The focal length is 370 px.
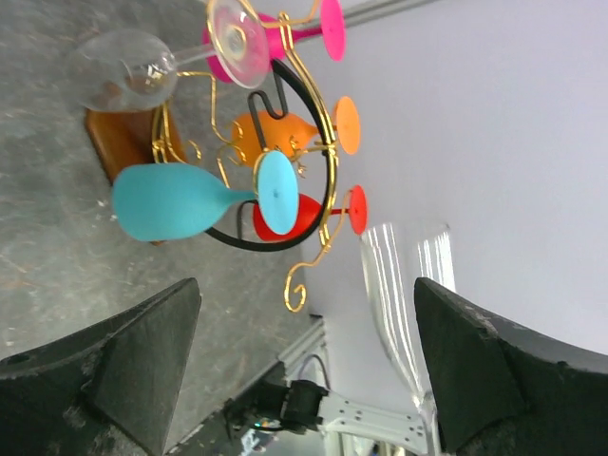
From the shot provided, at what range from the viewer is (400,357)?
23.1 cm

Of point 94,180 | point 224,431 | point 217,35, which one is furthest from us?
point 224,431

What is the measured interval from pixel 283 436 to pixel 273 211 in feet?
2.255

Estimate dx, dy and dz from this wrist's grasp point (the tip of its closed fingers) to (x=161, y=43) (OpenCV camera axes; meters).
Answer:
(-0.126, -0.178, 0.168)

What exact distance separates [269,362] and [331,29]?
2.099 feet

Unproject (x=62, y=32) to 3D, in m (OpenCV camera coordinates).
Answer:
(-0.290, -0.228, 0.430)

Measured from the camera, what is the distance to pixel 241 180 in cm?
73.3

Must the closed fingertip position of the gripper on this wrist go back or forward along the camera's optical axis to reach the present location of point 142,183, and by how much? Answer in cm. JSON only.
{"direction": "forward", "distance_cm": 20.8}

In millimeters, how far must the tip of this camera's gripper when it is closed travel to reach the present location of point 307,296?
839

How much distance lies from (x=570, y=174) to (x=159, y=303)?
830 mm

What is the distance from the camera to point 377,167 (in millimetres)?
873

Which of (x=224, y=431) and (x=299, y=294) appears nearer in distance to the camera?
(x=224, y=431)

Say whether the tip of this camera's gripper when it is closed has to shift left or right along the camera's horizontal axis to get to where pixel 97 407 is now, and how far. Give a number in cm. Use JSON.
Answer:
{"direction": "left", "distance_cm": 3.7}

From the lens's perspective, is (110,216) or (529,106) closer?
(110,216)

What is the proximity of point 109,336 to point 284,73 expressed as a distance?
13.85 inches

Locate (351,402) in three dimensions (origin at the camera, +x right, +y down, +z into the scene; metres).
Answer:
(0.075, 0.311, 0.656)

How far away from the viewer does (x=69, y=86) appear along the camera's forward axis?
0.435 meters

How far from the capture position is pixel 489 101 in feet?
2.469

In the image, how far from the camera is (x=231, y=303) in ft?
2.248

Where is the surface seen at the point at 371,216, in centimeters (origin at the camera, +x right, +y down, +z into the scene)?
(15.0, -2.7, 89.8)

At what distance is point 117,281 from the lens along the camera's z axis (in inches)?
18.93

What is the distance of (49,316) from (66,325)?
0.023 m

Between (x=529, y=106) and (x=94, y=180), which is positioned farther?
(x=529, y=106)

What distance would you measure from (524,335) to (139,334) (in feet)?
0.288

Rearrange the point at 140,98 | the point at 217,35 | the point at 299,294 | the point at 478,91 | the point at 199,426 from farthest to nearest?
the point at 299,294 → the point at 478,91 → the point at 199,426 → the point at 140,98 → the point at 217,35

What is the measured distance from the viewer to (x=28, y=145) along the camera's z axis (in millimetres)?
394

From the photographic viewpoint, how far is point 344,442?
1.124 meters
